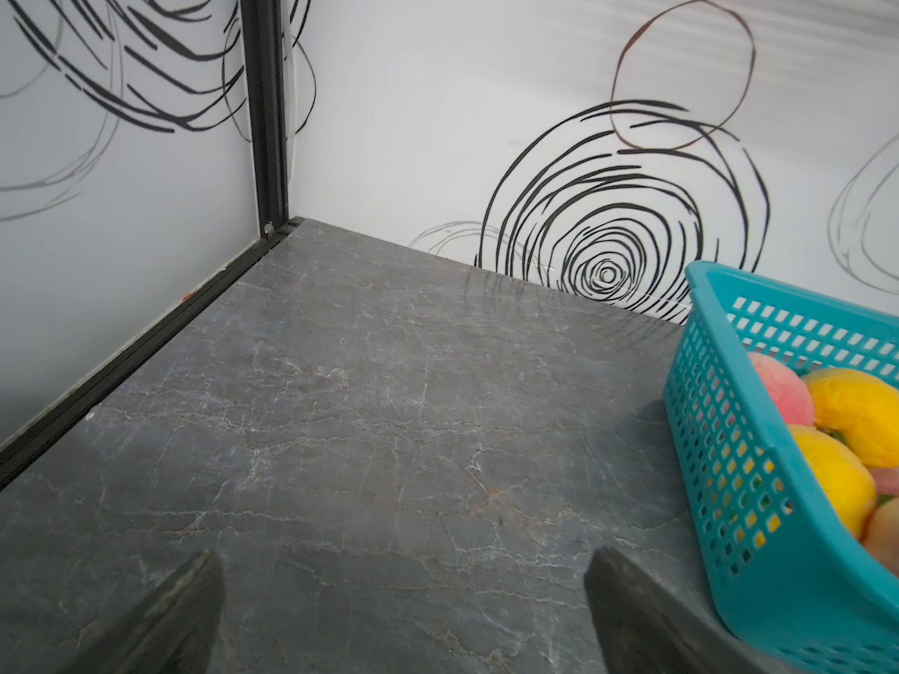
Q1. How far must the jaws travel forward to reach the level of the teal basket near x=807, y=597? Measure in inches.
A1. approximately 1.4 in

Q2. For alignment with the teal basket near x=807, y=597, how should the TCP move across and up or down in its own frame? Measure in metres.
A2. 0.166 m right, 0.070 m down

